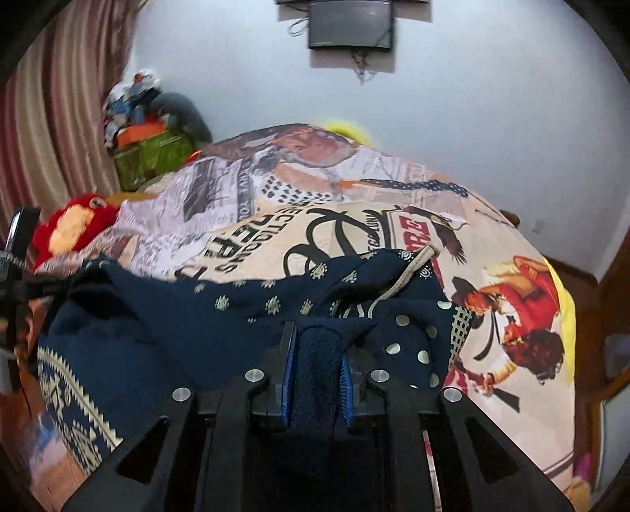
More than 25 cm between the camera and the beige drawstring at <409, 271>?
no
More than 62 cm between the camera and the newspaper-print bedsheet at <354, 220>?
no
More than 300 cm between the camera and point <251, 125>?
no
More than 190 cm between the camera and point <315, 76>?
no
